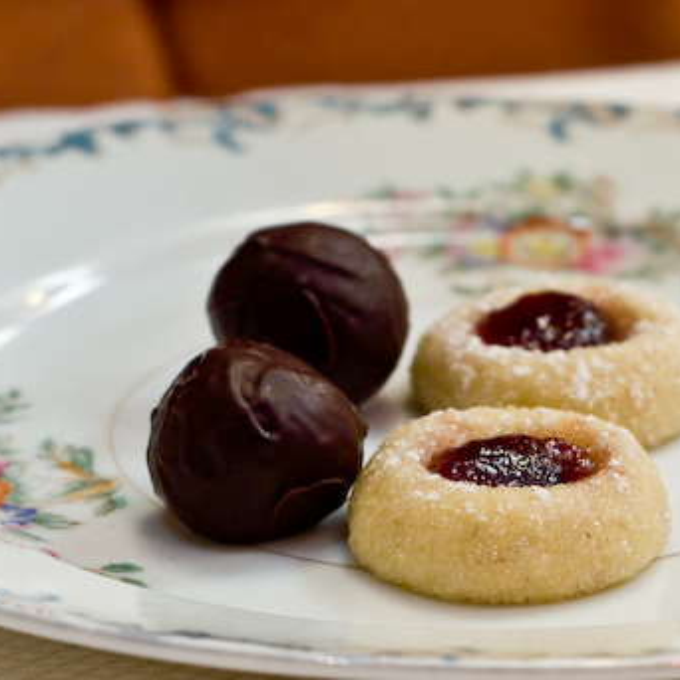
narrower than 1cm, the round chocolate candy at column 253, row 444?
[a] No
[b] Yes
a
i need the depth for the red jam filling at column 515, row 462
[a] 14.0cm
[b] 26.6cm
b
What's the real length of the jam-filled cookie at column 508, row 508, longest dimension?
[a] 0.9cm
[b] 1.9cm
[c] 0.4cm
[d] 4.1cm
d
So how far away from us is the jam-filled cookie at column 508, row 508 in this picture?
[a] 12.0cm
[b] 114.4cm
[c] 25.5cm
[d] 54.0cm
c
What does the red jam filling at column 515, row 462 measure lengthwise?
[a] 2.2cm
[b] 4.4cm
a
Measure how far the round chocolate candy at column 253, row 444 and the red jam filling at column 515, row 462 are from each other.
[a] 3.5cm
[b] 1.7cm
[c] 0.4cm
[d] 0.8cm
a
